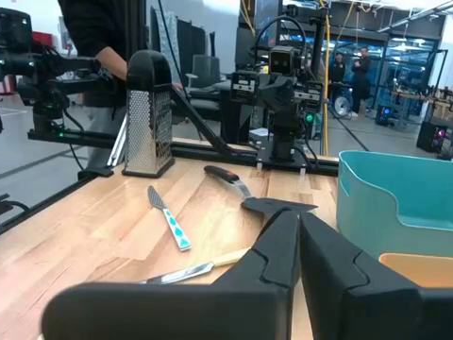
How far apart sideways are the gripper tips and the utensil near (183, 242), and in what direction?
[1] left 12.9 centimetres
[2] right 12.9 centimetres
1
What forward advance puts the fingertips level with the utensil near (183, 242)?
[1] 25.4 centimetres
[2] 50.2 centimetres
1
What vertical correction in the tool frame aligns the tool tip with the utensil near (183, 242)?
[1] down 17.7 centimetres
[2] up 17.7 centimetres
1
